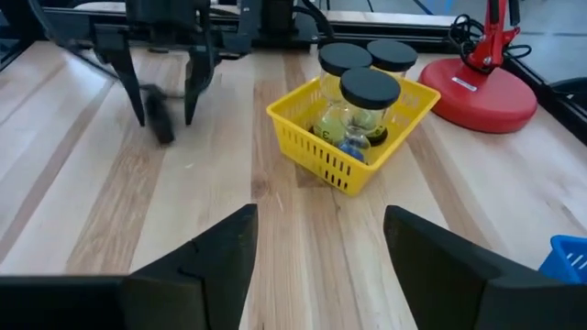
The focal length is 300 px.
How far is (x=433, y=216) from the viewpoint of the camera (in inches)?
10.60

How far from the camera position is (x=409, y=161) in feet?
1.039

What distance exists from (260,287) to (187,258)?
6.43 inches

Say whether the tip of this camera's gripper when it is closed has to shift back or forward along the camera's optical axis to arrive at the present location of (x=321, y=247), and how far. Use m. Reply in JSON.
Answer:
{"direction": "forward", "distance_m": 0.131}

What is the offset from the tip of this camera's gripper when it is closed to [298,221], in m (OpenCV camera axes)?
(-0.007, 0.028, 0.147)

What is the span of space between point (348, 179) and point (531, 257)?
166mm

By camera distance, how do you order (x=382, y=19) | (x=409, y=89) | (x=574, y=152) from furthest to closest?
(x=382, y=19)
(x=574, y=152)
(x=409, y=89)

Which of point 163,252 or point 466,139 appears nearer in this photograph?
point 163,252

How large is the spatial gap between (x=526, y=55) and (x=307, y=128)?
0.390m

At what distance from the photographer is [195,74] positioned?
0.310m

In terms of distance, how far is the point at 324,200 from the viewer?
0.274 meters

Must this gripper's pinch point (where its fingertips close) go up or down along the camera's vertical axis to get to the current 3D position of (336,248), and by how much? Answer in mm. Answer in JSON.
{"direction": "down", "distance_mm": 47}

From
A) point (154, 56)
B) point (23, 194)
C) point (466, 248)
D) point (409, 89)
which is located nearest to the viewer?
point (466, 248)

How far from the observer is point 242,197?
26.9 cm

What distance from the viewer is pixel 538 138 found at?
0.360 m

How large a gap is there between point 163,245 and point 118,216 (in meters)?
0.050

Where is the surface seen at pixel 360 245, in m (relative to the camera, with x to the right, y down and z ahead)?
(0.055, 0.064, 0.244)

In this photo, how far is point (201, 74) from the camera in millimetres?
310

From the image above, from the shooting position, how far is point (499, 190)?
0.975 feet

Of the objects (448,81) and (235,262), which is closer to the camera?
(235,262)

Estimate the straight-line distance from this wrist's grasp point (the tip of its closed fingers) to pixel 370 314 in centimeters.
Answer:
13.7

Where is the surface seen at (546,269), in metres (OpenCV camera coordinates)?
(0.172, 0.069, 0.201)

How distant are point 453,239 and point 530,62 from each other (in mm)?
529

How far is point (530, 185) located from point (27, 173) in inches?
19.27

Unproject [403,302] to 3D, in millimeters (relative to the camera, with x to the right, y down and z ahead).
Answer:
(79, 98, 215)

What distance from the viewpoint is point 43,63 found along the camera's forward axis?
0.398m

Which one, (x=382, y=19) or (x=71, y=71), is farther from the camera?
(x=382, y=19)
